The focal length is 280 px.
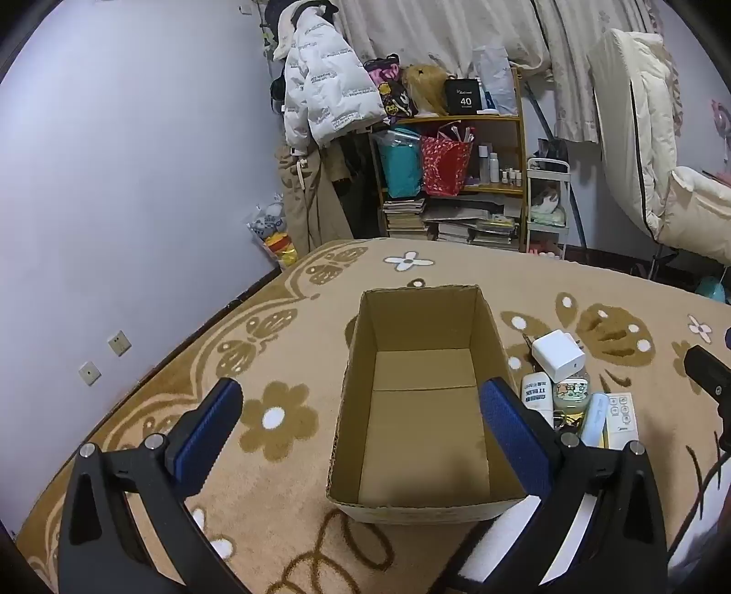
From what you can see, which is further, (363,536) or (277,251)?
(277,251)

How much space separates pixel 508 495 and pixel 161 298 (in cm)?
128.7

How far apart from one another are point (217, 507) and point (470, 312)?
0.39 m

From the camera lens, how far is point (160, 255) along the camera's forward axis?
0.96m

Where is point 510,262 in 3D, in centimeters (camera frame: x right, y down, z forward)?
(31.7, -7.5, 54.1)

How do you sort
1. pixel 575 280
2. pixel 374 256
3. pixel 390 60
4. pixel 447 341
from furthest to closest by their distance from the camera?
pixel 390 60
pixel 374 256
pixel 575 280
pixel 447 341

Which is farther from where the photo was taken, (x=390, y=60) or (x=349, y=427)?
(x=390, y=60)

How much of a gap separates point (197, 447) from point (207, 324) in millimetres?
1327

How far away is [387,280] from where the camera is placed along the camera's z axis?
553 mm

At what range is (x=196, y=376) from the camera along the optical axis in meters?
0.42

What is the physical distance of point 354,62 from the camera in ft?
2.55

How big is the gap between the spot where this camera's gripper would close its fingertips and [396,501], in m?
0.19

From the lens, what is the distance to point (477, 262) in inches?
22.06

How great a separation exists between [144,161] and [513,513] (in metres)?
1.43

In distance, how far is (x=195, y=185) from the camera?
3.369ft

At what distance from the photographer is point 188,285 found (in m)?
1.09

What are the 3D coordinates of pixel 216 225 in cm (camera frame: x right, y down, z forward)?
(-67.6, -33.9, 116.2)

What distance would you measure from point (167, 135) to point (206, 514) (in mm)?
1310

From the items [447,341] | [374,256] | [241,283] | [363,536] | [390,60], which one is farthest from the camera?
[241,283]

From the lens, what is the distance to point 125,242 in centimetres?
81.1

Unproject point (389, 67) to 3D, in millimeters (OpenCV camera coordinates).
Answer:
(119, -969, 888)

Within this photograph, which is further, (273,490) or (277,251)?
(277,251)

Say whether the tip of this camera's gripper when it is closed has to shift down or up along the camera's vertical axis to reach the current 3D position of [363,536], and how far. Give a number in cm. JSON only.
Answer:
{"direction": "down", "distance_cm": 19.3}

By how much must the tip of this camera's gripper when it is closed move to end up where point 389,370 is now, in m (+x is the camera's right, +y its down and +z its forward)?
(0.037, 0.061, 0.235)

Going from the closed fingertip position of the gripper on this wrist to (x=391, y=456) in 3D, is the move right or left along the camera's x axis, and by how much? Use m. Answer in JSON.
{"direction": "right", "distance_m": 0.032}

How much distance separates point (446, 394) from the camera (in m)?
0.32

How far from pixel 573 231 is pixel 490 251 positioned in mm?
1014
